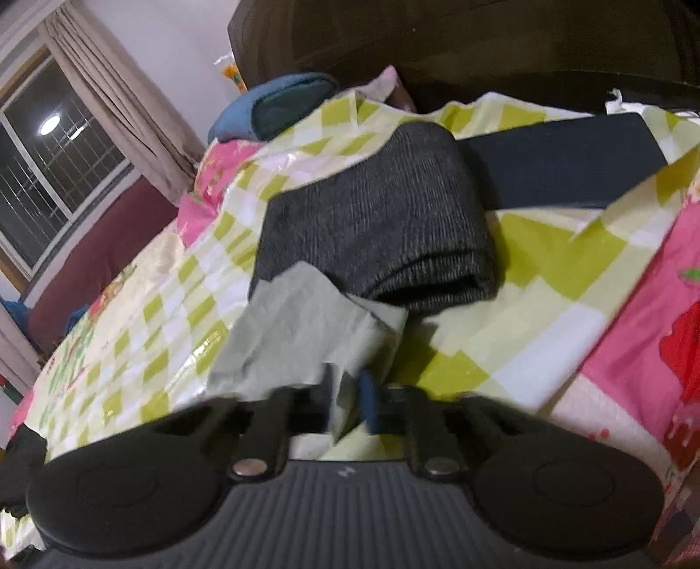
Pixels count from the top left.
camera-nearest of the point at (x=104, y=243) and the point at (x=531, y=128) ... The point at (x=531, y=128)
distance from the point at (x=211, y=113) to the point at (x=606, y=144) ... 2.395m
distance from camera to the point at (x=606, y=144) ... 0.196m
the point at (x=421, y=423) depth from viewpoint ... 0.075m
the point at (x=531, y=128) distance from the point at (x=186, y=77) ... 2.371m
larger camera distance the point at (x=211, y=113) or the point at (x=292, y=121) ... The point at (x=211, y=113)
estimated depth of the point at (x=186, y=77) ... 1.710m
